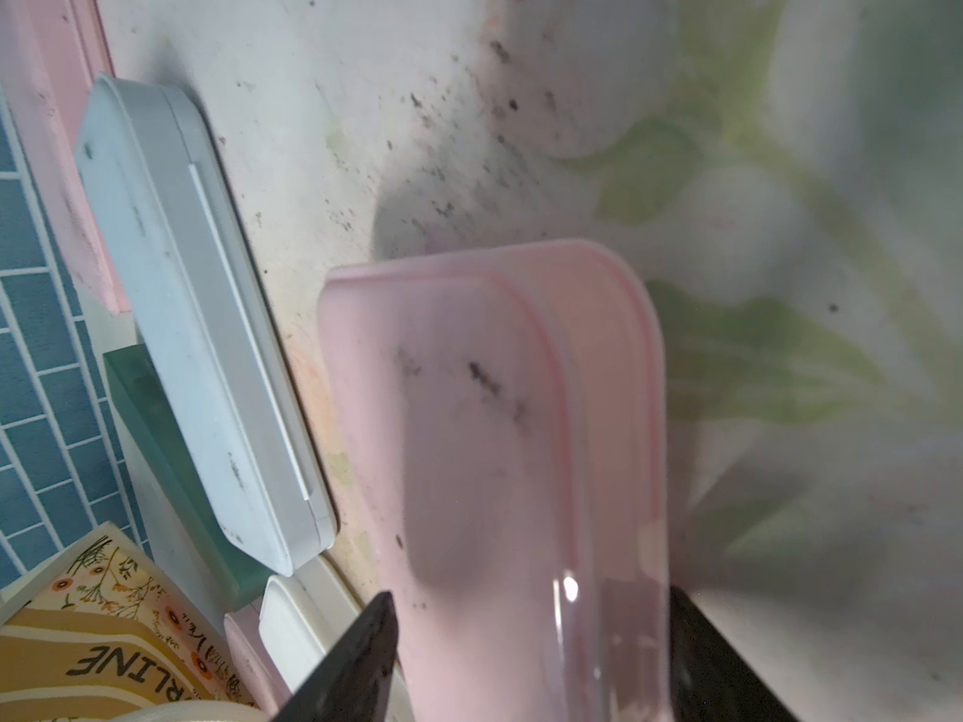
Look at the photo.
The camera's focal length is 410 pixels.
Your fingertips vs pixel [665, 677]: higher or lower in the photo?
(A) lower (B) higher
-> (B)
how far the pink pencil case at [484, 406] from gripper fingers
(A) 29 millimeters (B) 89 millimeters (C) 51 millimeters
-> (C)
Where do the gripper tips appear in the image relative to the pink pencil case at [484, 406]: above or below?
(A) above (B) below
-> (B)
